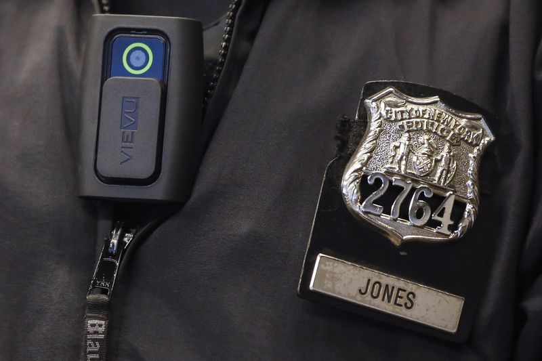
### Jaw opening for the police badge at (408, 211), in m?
0.076 metres.

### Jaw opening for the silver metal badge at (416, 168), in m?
0.061 metres.

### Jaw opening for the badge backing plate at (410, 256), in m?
0.090 metres.

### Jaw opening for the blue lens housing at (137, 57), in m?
0.025 metres.

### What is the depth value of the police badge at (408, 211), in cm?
41.3 centimetres.

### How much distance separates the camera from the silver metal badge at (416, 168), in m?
0.415 metres.

